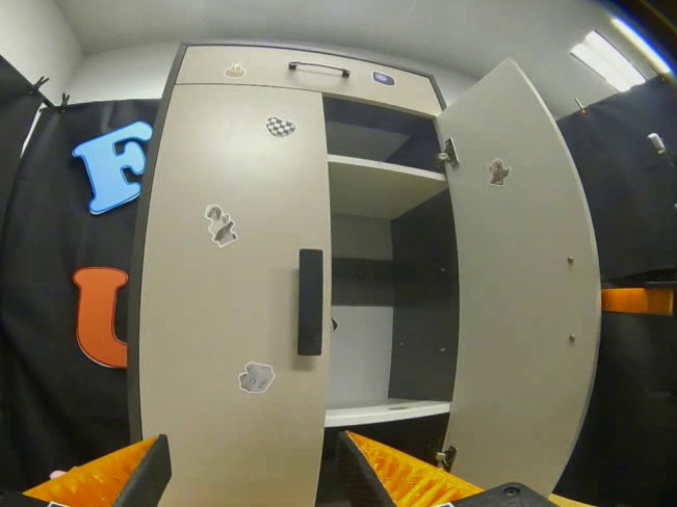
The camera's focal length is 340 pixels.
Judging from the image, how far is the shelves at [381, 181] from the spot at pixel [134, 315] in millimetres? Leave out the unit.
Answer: 447
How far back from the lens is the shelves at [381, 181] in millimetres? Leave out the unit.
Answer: 560
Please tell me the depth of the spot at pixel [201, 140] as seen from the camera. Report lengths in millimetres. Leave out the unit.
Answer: 408
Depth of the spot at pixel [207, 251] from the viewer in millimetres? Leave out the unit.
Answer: 382
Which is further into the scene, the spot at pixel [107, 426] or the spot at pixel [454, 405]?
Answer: spot at pixel [107, 426]
